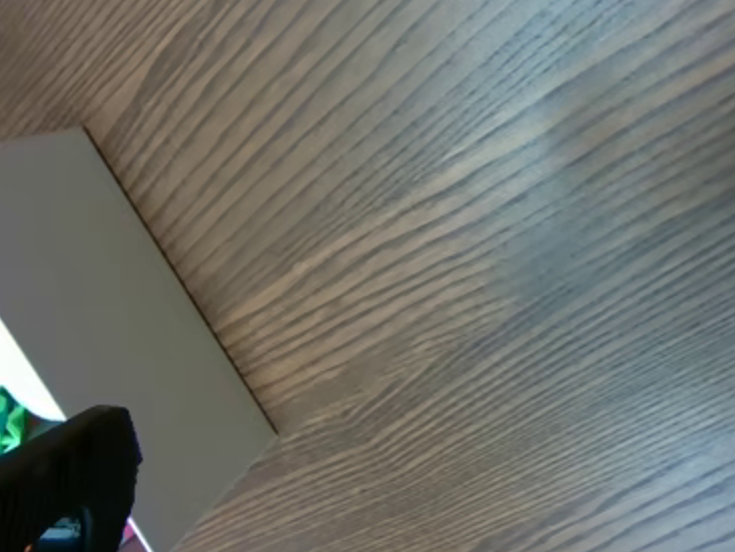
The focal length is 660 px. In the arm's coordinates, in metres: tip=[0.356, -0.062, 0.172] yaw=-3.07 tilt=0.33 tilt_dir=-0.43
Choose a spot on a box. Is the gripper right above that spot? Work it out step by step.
Box: pixel (101, 335)
Spot straight below the gripper: (570, 176)
Gap right in the picture ≈ -0.190 m
Gap up in the picture ≈ -0.072 m
Picture right, in the arm's axes = (cos(yaw), sin(yaw)) = (cos(-3.07), sin(-3.07)) = (-0.997, -0.072)
Picture up, in the arm's axes = (-sin(yaw), cos(yaw)) = (0.072, -0.997)
Move = gap right * picture right + gap up * picture up = -0.190 * (-0.997, -0.072) + (-0.072) * (0.072, -0.997) = (0.184, 0.085) m
Goal = tip + move = (0.356, -0.062) + (0.184, 0.085) = (0.540, 0.023) m
Distance to move = sqrt(0.184^2 + 0.085^2) = 0.203 m
Lined up (within 0.02 m)? 0.203 >= 0.02, so no
